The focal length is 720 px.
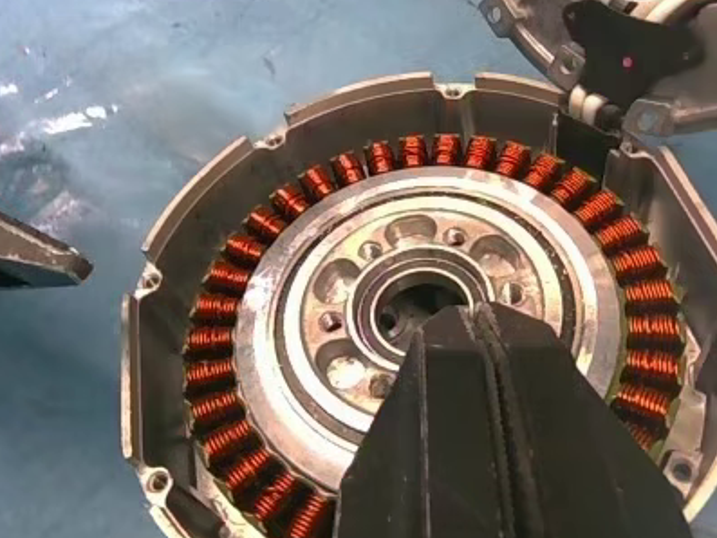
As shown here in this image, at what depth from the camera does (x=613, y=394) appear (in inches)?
3.89

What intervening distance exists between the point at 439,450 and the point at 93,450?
9.6cm

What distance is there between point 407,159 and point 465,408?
0.064 meters

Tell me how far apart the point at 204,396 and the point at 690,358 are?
7.3cm

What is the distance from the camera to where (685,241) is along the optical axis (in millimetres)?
105

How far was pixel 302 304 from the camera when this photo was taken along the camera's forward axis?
11.2 cm

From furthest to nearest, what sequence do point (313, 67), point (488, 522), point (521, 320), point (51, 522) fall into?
1. point (313, 67)
2. point (51, 522)
3. point (521, 320)
4. point (488, 522)

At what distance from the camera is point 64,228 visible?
0.176 metres

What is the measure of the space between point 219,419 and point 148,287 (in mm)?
24

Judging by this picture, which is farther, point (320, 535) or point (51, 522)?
point (51, 522)

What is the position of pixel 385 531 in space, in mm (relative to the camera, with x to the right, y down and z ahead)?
(2, 22, 61)

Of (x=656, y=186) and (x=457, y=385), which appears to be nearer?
(x=457, y=385)

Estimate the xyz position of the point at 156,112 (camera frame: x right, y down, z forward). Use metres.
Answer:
(-0.054, -0.042, 0.194)

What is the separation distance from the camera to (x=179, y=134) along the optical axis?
0.187 metres

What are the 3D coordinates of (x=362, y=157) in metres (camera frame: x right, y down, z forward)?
(0.001, -0.020, 0.131)

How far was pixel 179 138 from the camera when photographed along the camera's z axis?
186 millimetres

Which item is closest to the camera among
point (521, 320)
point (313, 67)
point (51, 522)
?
point (521, 320)

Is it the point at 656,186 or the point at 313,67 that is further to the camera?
the point at 313,67

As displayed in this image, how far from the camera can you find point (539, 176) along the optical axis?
0.117 m

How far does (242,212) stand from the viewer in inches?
4.99

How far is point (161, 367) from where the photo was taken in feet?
0.370

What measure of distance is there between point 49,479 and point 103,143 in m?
0.090

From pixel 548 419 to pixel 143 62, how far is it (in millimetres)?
178
